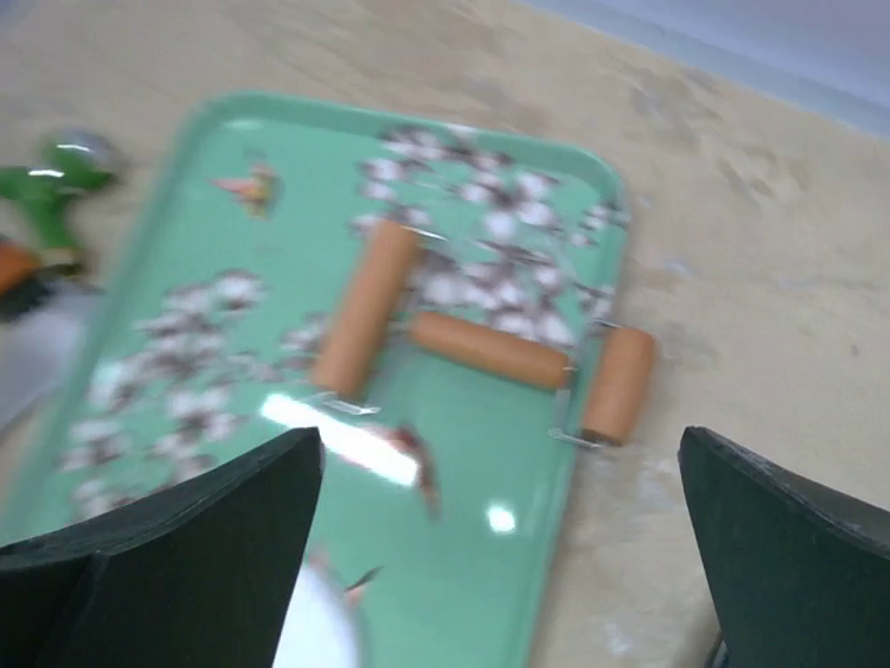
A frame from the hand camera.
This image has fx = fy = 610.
**Question:** If the green tray at column 188, row 388 were knocked straight sideways toward the farther of the photo's left and right edges, which edge would it head for, left or right? Return JSON.
**Answer:** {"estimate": "right"}

**Question:** After the wrist spins the camera 360 degrees about its viewing axis, where does the green tray at column 188, row 388 appear, left or right? Return JSON.
**Answer:** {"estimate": "left"}

